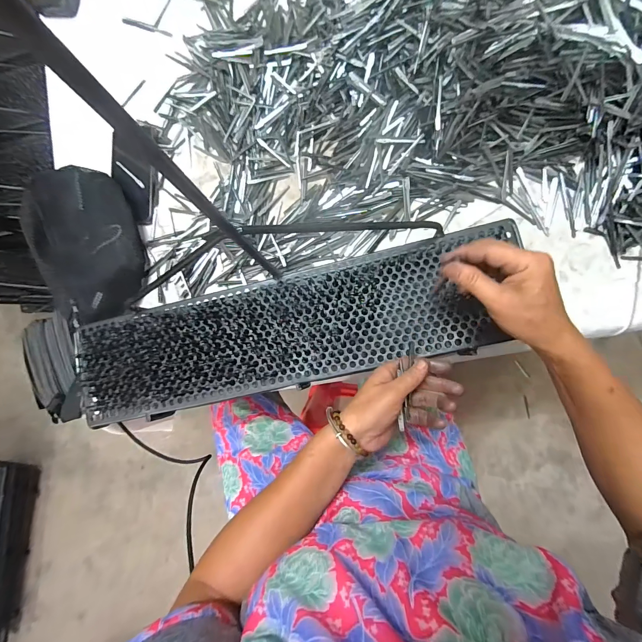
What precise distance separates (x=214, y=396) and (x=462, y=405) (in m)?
0.832

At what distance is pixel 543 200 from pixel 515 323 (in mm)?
275

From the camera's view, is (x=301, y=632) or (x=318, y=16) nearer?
(x=301, y=632)

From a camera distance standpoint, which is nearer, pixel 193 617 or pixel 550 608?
pixel 550 608

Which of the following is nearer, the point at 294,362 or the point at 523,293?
the point at 523,293

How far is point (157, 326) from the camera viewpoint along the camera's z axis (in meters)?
0.437

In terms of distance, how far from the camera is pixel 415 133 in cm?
46.4

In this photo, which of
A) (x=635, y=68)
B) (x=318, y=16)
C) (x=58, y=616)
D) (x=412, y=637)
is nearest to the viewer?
(x=412, y=637)

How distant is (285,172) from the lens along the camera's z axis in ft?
1.713

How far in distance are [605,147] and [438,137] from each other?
0.220 metres

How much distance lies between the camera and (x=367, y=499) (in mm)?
370

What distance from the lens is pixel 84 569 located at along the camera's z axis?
114.1 centimetres

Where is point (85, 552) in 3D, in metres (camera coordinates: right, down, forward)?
(-0.836, 0.820, 1.140)

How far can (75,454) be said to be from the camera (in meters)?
1.132

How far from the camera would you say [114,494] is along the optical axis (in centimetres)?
114.9

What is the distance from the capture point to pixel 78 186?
0.509 metres

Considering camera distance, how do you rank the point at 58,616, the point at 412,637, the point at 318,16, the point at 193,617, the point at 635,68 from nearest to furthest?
the point at 412,637 → the point at 193,617 → the point at 635,68 → the point at 318,16 → the point at 58,616

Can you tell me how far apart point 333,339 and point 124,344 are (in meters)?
0.291

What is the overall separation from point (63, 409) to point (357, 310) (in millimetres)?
480

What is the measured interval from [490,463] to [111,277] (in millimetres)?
1131

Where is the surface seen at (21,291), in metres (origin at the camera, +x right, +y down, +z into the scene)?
(-0.904, -0.088, 0.970)

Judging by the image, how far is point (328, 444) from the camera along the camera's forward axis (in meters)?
0.339

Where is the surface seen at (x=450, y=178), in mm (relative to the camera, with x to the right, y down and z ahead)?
(185, -203, 458)
